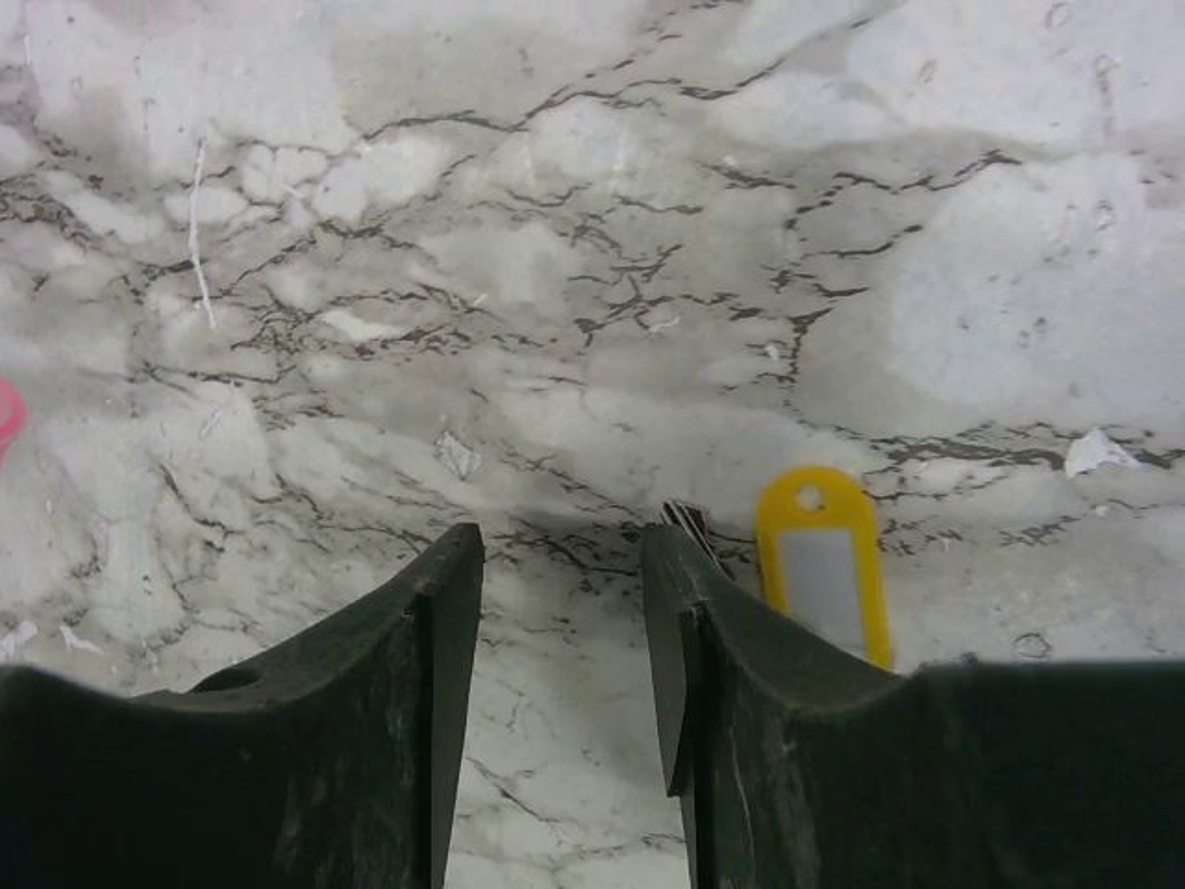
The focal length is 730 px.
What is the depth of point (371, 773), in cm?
7.0
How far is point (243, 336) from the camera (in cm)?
17.6
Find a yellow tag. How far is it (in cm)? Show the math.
Position in the image: (817, 526)
Endpoints: (764, 578), (878, 563)
Span in the image = sqrt((878 - 764)^2 + (578 - 563)^2) = 115 px
Physical span ≈ 2.2 cm
Depth = focal length * physical span / span in the image = 730 * 2.2 / 115 = 14.0 cm
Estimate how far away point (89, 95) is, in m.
0.17
